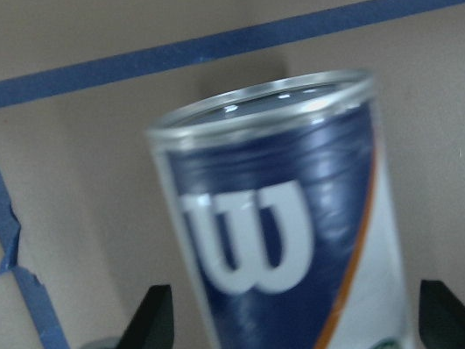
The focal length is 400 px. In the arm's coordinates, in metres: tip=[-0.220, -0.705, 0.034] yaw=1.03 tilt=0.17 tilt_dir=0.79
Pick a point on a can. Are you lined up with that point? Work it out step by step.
Can: pixel (271, 167)
Spot straight below the gripper: (293, 295)
Gap right in the image ≈ -0.012 m
Gap up in the image ≈ 0.056 m
Image right, in the arm's axes = (cos(yaw), sin(yaw)) = (cos(1.03), sin(1.03)) = (0.515, 0.857)
Image up, in the arm's axes = (-sin(yaw), cos(yaw)) = (-0.857, 0.515)
Move = gap right × image right + gap up × image up = -0.012 × (0.515, 0.857) + 0.056 × (-0.857, 0.515) = (-0.054, 0.019) m
New position = tip + move = (-0.220, -0.705) + (-0.054, 0.019) = (-0.274, -0.686) m
Length of the move = √((-0.054)² + 0.019²) = 0.057 m
Lined up (within 0.02 m)? 0.057 ≥ 0.02, so no
